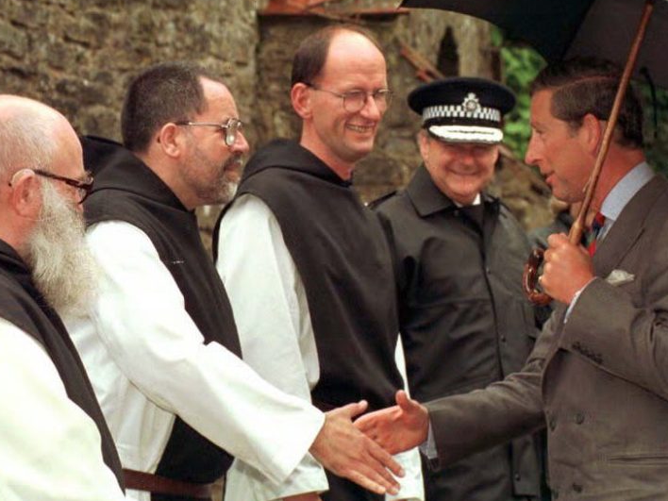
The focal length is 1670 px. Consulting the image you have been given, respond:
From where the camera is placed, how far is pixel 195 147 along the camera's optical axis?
201 inches

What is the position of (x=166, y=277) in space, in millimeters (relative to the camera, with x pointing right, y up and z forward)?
(-475, -78, 4724)

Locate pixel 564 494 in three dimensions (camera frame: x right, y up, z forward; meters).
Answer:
(0.61, -0.65, 4.43)

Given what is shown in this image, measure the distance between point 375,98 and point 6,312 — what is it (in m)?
2.37

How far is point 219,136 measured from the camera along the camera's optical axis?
5126 mm

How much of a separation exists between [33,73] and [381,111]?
109 inches

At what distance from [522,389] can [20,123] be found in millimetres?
1952

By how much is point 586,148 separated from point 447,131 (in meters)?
2.20

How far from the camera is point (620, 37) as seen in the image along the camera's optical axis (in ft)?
16.2

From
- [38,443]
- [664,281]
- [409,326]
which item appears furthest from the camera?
[409,326]

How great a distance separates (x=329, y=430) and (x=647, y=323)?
110 centimetres

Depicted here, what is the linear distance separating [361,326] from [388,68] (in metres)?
4.92

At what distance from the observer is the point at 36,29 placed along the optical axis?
7955 millimetres

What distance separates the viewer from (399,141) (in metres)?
10.0

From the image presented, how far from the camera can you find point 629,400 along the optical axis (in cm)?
430

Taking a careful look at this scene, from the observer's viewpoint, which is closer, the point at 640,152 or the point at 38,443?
the point at 38,443

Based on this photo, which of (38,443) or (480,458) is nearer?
(38,443)

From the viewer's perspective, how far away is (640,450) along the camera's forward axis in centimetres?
428

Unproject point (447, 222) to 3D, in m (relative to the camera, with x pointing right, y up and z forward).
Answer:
(0.45, 0.11, 6.60)

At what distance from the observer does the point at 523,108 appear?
14.7 meters

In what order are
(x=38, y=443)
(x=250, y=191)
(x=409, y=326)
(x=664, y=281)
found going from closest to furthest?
(x=38, y=443) → (x=664, y=281) → (x=250, y=191) → (x=409, y=326)

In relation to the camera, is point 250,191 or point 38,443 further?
point 250,191

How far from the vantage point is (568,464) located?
4419 millimetres
